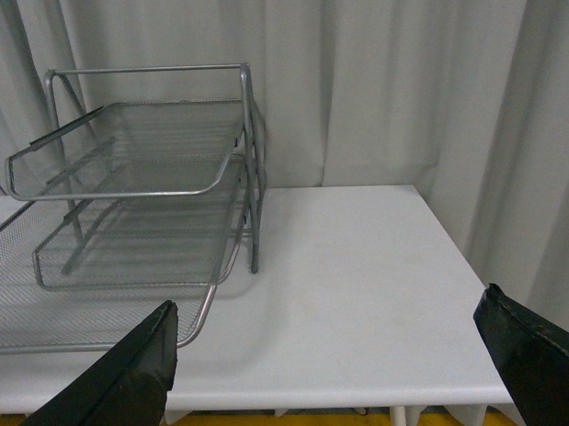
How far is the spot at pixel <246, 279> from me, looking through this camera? Approx. 50.7 centimetres
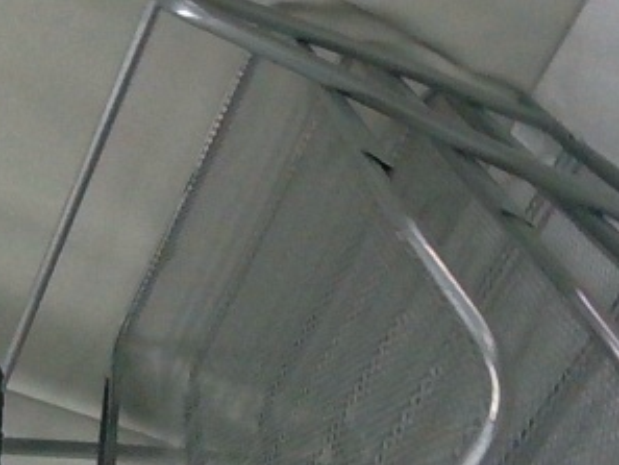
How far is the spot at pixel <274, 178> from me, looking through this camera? Approx. 52.1 centimetres
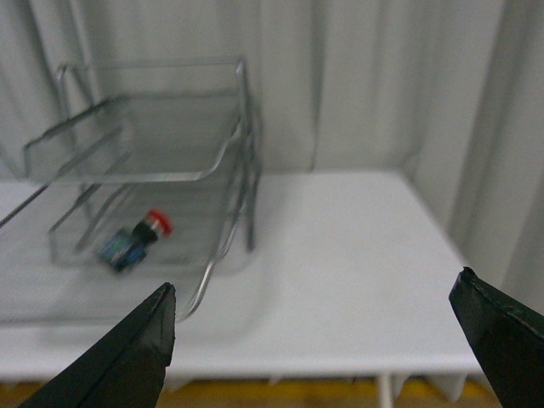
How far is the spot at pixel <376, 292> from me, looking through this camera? Approx. 44.3 centimetres
